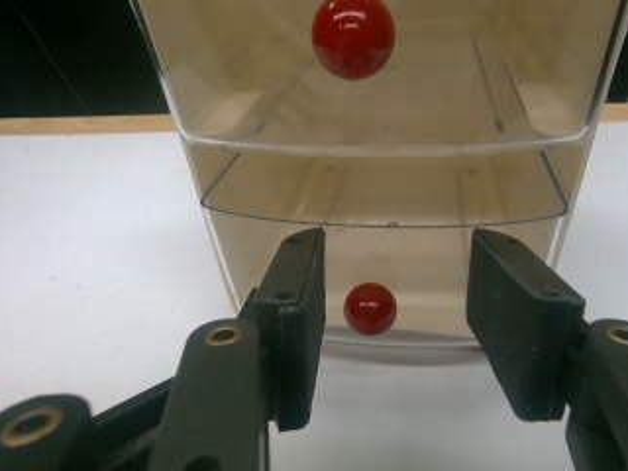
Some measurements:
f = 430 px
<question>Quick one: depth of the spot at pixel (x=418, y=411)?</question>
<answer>About 6.4 inches.</answer>
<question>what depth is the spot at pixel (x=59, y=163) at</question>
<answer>About 15.3 inches.</answer>
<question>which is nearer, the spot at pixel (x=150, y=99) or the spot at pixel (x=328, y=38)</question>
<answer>The spot at pixel (x=328, y=38).</answer>
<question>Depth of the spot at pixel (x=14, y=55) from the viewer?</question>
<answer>About 48.9 inches.</answer>
